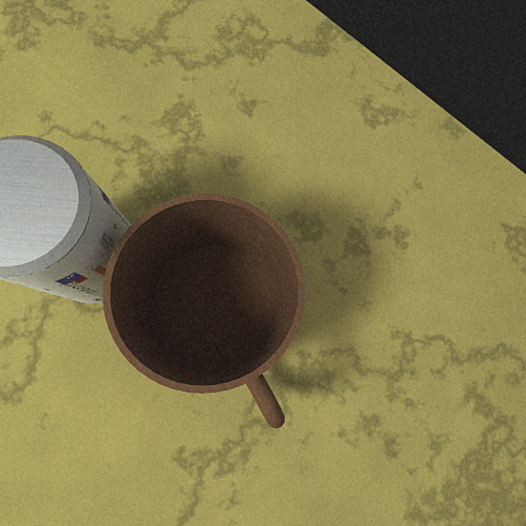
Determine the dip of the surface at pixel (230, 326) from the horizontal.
0°

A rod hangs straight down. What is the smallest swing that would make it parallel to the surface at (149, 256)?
1°

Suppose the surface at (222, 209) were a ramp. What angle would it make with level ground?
90°

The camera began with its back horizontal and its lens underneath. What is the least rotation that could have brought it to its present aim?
12°

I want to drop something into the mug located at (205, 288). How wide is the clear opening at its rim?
9.2 centimetres

